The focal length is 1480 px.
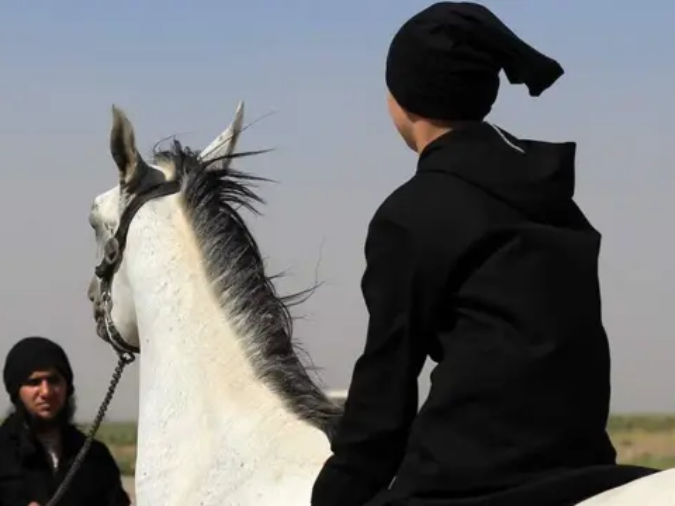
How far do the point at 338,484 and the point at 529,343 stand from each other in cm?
56

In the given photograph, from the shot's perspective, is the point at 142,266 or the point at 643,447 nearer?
the point at 142,266

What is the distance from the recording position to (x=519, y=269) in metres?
3.22

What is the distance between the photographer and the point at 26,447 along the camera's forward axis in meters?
6.71

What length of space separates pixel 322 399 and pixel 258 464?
1.06ft

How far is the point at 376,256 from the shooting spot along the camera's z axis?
3.23 metres

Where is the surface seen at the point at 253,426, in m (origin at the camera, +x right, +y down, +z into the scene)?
(-0.25, 0.51, 4.34)

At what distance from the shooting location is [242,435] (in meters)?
4.35

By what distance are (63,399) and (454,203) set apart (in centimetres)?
405

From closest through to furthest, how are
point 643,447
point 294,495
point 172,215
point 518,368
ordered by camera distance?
point 518,368 < point 294,495 < point 172,215 < point 643,447

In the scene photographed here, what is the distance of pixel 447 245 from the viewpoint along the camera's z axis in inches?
126

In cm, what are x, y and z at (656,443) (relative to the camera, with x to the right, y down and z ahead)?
(816, 488, 3811)

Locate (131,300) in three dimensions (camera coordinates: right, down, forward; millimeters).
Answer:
(-716, 164, 5123)

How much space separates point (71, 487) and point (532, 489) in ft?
13.1

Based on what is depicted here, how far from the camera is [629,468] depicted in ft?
11.0

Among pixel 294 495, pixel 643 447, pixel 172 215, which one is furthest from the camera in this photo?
pixel 643 447

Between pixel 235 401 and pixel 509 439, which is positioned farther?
pixel 235 401

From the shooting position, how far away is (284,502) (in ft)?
13.4

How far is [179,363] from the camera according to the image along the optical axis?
4641 millimetres

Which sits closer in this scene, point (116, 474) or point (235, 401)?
point (235, 401)

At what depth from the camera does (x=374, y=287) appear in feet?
10.6

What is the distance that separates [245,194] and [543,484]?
200 cm

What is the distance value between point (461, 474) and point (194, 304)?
1.67 metres
